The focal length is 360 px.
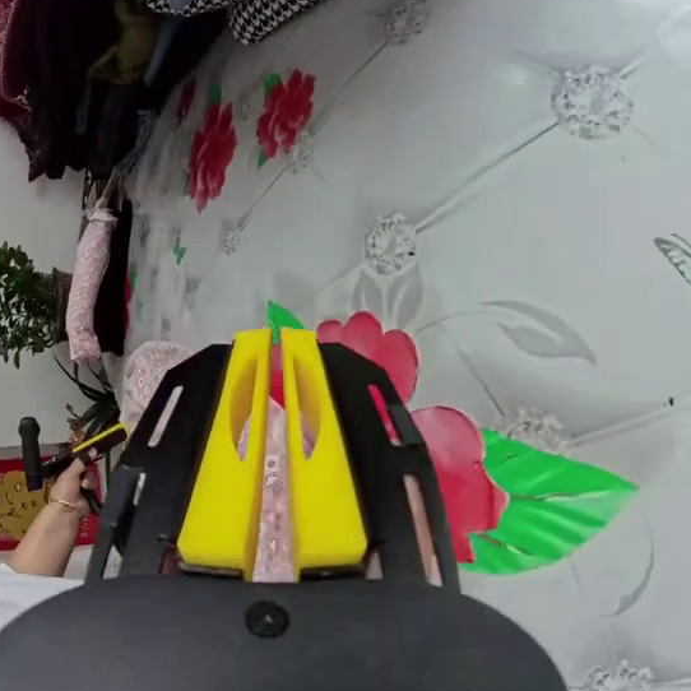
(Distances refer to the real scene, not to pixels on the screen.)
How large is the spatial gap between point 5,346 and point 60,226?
0.49 meters

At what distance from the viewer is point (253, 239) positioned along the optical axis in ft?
0.82

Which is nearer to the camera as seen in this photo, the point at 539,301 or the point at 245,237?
the point at 539,301

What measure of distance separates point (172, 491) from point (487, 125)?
0.16m

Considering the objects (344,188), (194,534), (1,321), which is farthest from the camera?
(1,321)

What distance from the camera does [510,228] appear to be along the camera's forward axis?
119mm

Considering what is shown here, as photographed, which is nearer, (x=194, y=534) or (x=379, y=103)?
(x=194, y=534)

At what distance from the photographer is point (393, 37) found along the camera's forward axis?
144 mm

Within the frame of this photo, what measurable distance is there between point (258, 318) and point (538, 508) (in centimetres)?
20.0

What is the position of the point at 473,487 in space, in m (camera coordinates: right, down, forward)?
(0.050, 0.052, 0.128)

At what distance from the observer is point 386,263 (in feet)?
0.53

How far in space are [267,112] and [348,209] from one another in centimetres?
13.4

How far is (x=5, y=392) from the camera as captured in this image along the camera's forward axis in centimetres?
90.3

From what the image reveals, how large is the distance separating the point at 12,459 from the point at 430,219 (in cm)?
176.6

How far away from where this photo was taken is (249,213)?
254mm

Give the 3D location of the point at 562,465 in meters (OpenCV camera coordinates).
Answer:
(0.073, 0.038, 0.105)

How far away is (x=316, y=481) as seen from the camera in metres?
0.07

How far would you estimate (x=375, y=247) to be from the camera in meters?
0.17

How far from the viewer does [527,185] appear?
0.11 meters

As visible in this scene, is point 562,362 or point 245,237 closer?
point 562,362

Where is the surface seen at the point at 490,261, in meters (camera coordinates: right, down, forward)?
(0.053, -0.029, 0.125)

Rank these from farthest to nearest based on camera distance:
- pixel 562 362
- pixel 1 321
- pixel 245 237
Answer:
1. pixel 1 321
2. pixel 245 237
3. pixel 562 362

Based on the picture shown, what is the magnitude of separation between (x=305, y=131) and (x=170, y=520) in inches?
8.75
